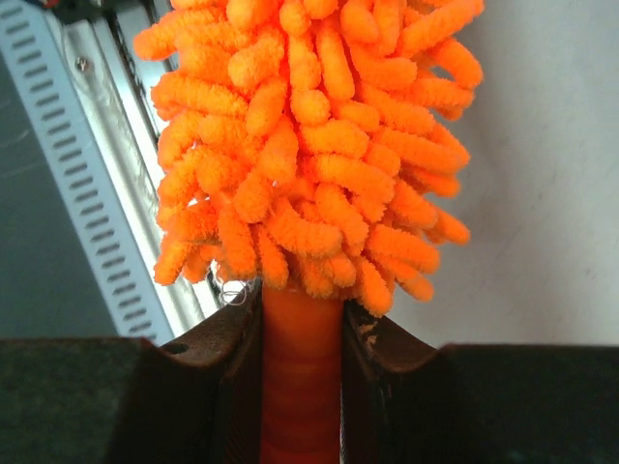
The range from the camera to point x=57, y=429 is 30 millimetres.
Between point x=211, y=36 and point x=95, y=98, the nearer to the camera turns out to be point x=211, y=36.
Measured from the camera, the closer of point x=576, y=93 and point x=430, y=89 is point x=430, y=89.
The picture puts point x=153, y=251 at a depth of 296 millimetres.
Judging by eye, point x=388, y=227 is 99 millimetres from the camera.
